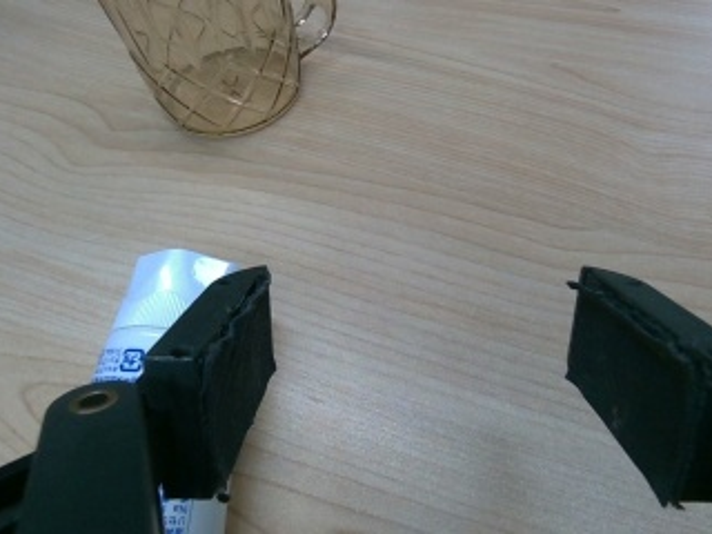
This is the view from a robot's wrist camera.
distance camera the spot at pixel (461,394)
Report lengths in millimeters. approx. 152 millimeters
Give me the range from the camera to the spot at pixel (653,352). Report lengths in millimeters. approx. 72 millimeters
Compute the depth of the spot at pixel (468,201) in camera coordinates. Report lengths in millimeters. approx. 193 millimeters
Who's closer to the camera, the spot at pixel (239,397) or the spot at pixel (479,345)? the spot at pixel (239,397)
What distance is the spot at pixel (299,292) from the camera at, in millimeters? approx. 179 millimeters
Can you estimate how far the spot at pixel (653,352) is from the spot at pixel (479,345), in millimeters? approx. 89 millimeters
